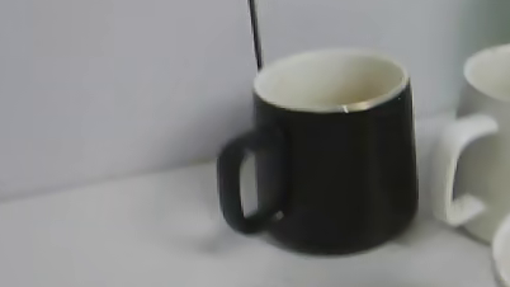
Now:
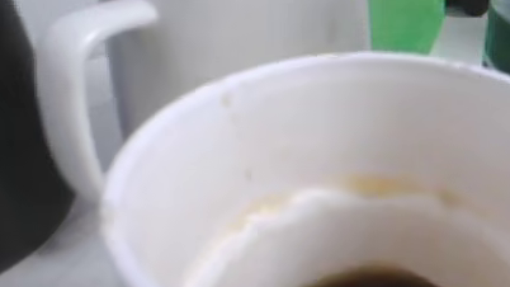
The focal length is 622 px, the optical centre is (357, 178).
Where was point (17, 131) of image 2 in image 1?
[404, 177]
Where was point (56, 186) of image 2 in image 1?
[412, 209]
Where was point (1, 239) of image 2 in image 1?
[384, 234]
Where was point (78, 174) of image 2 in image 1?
[439, 208]
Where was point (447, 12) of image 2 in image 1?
out of view
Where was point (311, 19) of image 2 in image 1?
out of view
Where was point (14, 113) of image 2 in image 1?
[405, 167]
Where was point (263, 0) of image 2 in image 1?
out of view
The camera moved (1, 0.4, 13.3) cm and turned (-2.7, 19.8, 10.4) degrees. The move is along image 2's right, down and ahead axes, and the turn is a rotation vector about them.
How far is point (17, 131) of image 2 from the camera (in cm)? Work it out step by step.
Same point in image 1: (404, 177)
Lens distortion: small
With the camera's turn undone = (404, 177) rotated by (2.7, -19.8, -10.4) degrees = (182, 158)
Parallax in x = 182 - 17 = 165 px
Pixels from centre = 182 - 357 = -175 px
Depth = (focal length * move right - pixels from centre * move ahead) / parallax = (622 * 1 - (-175) * 13.3) / 165 = (622 - (-2327.5)) / 165 = 2949.5 / 165 = 17.9 cm
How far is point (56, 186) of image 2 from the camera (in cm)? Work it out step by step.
Same point in image 1: (412, 209)
Lens distortion: small
With the camera's turn undone = (412, 209) rotated by (2.7, -19.8, -10.4) degrees = (197, 189)
Parallax in x = 197 - 56 = 141 px
Pixels from centre = 197 - 357 = -160 px
Depth = (focal length * move right - pixels from centre * move ahead) / parallax = (622 * 1 - (-160) * 13.3) / 141 = (622 - (-2128)) / 141 = 2750 / 141 = 19.5 cm
